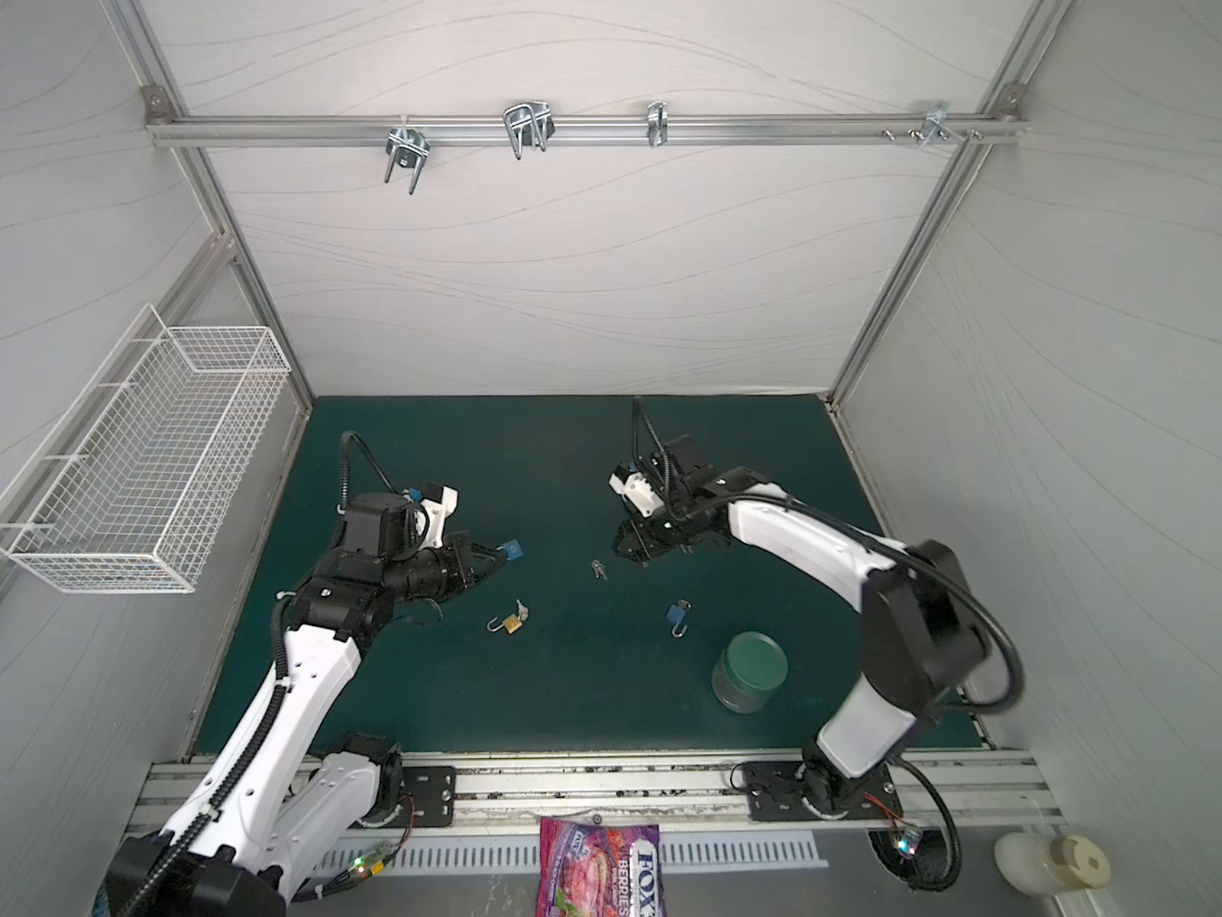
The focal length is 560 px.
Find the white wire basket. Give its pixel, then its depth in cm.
(132, 491), 69.2 cm
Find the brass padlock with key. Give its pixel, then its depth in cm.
(512, 624), 90.2 cm
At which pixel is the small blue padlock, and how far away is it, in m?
(677, 613), 0.917 m
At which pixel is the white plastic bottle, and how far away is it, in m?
(1041, 865), 0.648 m
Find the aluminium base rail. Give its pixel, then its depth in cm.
(499, 789), 76.3 cm
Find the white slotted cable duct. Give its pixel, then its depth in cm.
(763, 851), 71.8 cm
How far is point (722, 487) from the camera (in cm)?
66.6
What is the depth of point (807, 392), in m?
1.280
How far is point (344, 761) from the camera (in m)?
0.630
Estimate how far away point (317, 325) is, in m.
1.124
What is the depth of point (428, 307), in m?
1.084
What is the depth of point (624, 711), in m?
0.832
